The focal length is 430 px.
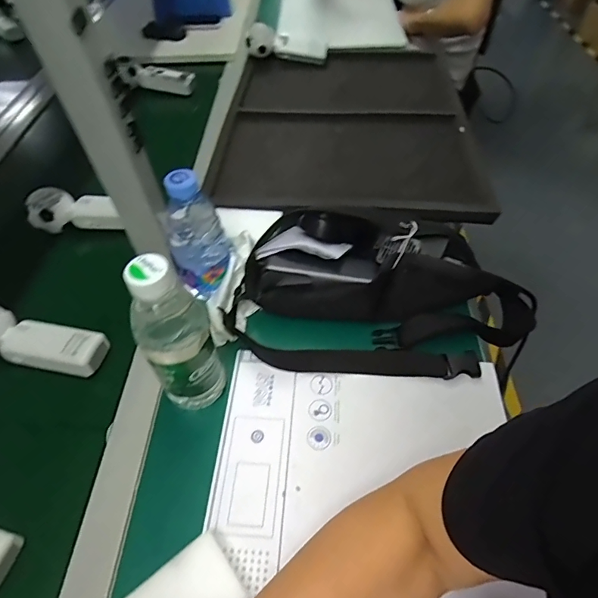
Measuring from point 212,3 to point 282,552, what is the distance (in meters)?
1.233

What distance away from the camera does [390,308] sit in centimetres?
47.9

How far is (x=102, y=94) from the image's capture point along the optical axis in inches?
13.75

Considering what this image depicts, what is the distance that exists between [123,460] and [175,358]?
19.7 cm

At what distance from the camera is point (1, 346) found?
47.0cm

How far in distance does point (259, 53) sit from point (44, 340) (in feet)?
2.431

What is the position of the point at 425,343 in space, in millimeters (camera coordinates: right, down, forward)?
(139, 49, 470)

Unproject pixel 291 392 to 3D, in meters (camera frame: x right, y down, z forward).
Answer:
(-0.008, 0.098, 0.445)

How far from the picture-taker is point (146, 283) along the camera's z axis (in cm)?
30.6

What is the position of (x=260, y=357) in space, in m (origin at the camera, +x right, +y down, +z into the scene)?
(-0.042, 0.064, 0.464)

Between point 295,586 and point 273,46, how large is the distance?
968 mm

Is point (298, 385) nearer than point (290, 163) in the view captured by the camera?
Yes

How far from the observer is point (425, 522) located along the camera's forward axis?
26.6cm

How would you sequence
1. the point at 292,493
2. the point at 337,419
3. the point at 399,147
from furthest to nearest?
1. the point at 399,147
2. the point at 337,419
3. the point at 292,493

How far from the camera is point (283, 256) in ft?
1.590

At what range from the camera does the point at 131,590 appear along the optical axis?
0.341 m

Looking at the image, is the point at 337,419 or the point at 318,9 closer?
the point at 337,419

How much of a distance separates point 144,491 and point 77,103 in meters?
0.343

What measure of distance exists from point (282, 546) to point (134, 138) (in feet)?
1.271

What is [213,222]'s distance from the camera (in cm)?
47.3

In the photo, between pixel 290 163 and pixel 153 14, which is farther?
pixel 153 14

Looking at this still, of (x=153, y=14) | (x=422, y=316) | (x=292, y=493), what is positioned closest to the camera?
(x=292, y=493)

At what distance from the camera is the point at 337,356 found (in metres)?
0.461
